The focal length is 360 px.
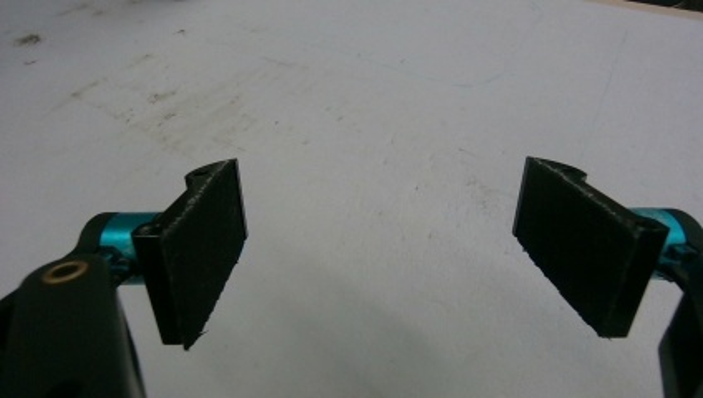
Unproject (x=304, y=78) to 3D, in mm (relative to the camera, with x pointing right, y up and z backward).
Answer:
(-37, 95, -286)

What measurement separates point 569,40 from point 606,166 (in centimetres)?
15.4

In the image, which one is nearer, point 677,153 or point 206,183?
point 206,183

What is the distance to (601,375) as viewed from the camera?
13.7cm

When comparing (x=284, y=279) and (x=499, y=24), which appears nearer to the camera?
(x=284, y=279)

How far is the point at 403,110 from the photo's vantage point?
0.825ft

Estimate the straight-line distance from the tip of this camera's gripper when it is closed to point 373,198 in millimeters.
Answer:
89

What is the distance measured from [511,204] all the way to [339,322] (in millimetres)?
110

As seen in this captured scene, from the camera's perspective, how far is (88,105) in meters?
0.280

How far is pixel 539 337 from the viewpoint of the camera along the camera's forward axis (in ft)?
0.484

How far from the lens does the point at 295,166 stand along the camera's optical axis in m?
0.221

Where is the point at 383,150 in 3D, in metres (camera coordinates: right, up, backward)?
(0.021, 0.030, -0.226)

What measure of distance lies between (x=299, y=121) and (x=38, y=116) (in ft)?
0.672

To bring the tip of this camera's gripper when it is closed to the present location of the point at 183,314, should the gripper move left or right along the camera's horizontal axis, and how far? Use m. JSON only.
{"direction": "left", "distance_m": 0.043}

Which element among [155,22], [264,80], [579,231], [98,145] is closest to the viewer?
[579,231]

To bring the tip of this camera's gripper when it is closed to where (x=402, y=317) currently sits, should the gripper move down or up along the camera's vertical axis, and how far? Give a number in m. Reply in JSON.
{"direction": "down", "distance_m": 0.045}

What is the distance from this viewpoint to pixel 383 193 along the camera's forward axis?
20.3cm

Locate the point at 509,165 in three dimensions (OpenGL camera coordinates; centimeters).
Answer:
(9.3, 2.0, -21.2)

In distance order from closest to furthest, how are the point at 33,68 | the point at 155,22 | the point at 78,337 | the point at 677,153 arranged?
the point at 78,337, the point at 677,153, the point at 33,68, the point at 155,22

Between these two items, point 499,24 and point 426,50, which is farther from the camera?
point 499,24

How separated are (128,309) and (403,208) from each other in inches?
5.61

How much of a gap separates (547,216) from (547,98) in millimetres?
195

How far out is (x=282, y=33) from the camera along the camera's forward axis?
0.339 metres

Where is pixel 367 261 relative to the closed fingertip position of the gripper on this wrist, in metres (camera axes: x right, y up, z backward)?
(-0.001, -0.024, -0.063)

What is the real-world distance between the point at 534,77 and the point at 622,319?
241 mm

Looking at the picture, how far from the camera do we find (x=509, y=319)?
0.153m

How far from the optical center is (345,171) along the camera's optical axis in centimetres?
21.6
